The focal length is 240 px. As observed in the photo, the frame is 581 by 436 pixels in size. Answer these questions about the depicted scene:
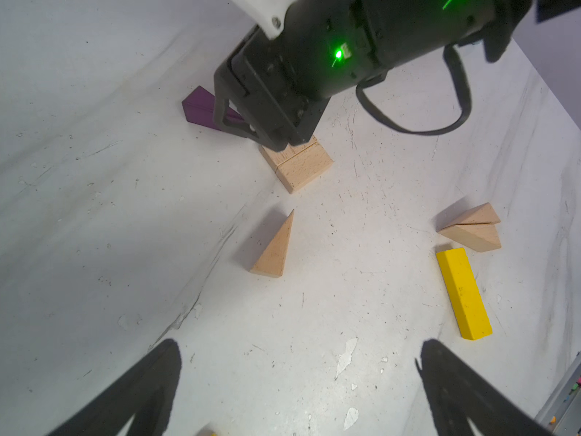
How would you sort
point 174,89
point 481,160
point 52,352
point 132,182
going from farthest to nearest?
point 481,160 → point 174,89 → point 132,182 → point 52,352

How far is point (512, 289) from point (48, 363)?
1.513ft

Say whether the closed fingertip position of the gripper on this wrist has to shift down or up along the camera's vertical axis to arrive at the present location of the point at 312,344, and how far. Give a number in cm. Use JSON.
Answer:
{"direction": "down", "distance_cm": 5.9}

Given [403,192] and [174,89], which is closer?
[174,89]

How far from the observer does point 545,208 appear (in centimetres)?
34.5

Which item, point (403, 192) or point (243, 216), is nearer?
point (243, 216)

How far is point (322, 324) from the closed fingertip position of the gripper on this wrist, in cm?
14.5

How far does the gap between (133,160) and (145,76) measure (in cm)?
9.1

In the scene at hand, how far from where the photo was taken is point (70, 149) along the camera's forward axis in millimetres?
225

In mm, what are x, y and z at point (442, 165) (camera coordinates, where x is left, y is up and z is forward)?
(-208, 67, 321)

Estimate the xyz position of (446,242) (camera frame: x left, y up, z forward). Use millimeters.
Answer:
(-191, -28, 289)

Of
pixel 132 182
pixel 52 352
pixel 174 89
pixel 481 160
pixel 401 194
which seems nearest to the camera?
pixel 52 352

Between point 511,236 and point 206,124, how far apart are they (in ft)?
1.332

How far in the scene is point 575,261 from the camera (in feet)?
1.081

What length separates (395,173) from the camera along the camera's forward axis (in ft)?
0.981

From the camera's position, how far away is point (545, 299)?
0.300 meters

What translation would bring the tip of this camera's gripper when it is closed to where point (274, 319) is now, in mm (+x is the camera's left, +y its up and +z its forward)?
(20, -36, 127)

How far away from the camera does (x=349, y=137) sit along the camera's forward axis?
0.298m

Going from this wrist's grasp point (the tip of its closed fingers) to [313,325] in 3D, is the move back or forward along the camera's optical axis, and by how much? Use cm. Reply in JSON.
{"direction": "forward", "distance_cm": 13.3}

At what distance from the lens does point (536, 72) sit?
1.455 feet

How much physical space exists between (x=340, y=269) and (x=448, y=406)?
6.69 inches

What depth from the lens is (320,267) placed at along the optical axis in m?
0.245

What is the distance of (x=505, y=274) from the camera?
0.296m

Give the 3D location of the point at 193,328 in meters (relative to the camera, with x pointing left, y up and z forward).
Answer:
(0.079, -0.086, 0.208)

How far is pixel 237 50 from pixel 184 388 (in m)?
0.229

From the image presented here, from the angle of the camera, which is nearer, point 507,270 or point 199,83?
point 199,83

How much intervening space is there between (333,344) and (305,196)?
140 mm
